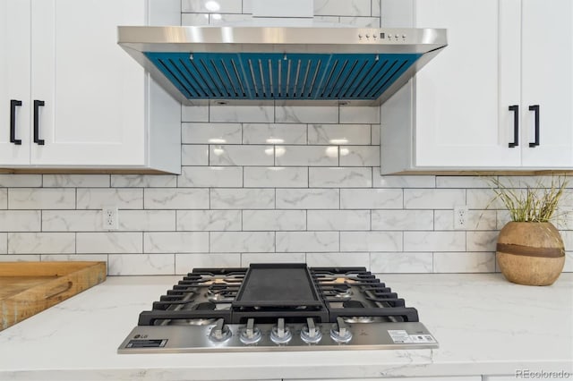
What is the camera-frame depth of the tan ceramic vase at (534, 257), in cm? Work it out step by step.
Edges: (495, 253), (565, 253)
Actual span parallel to the image plane: about 28.5 cm
Span in pixels = 565 - 495 = 70 px
Focal length: about 340 px
Distance from the camera = focal length * actual span / span in pixels = 340 * 28.5 / 70 = 138.4 cm
